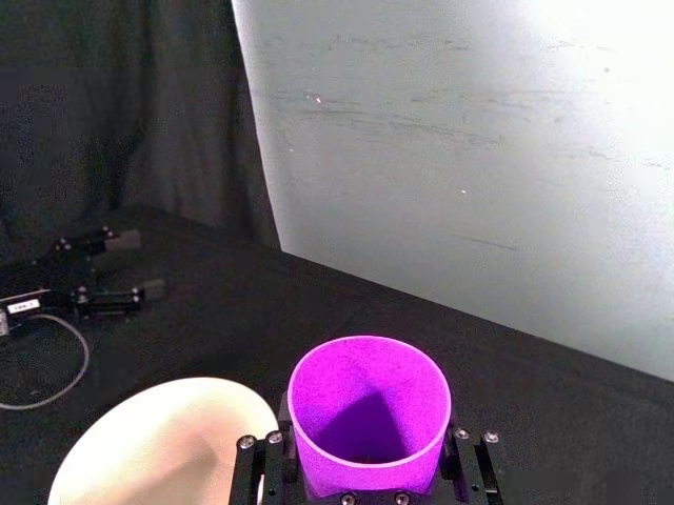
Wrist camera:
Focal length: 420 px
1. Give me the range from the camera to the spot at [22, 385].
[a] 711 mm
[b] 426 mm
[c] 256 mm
b
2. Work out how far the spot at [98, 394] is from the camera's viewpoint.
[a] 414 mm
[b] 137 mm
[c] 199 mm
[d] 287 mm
a
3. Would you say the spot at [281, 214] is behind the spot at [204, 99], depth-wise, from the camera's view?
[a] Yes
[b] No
a
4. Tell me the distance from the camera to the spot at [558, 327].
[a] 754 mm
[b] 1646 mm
a
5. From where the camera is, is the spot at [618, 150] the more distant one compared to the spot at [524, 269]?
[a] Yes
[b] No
b
